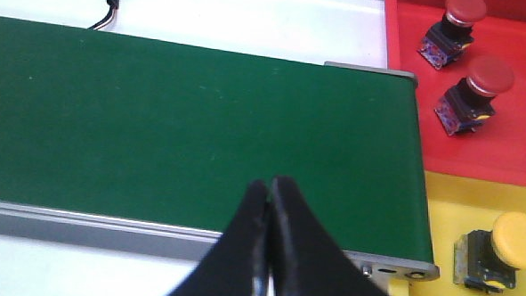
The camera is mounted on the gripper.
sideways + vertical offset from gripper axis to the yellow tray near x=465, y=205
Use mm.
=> Right 162 millimeters and down 149 millimeters.
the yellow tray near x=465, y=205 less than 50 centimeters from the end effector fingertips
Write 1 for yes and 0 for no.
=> 1
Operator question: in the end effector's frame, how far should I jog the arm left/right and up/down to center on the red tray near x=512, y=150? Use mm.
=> Right 222 millimeters and down 124 millimeters.
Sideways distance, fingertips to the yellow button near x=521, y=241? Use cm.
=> Right 15.8 centimeters.
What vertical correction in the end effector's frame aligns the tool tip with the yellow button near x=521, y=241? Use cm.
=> Down 11.7 centimeters.
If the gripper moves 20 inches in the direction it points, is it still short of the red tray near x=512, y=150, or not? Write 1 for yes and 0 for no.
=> 0
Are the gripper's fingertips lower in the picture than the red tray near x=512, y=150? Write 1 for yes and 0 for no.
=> 1.
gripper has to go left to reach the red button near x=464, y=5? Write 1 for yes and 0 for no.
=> 0
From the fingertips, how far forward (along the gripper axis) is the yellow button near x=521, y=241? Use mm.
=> 135 millimeters.
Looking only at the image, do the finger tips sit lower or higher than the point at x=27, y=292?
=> Higher.
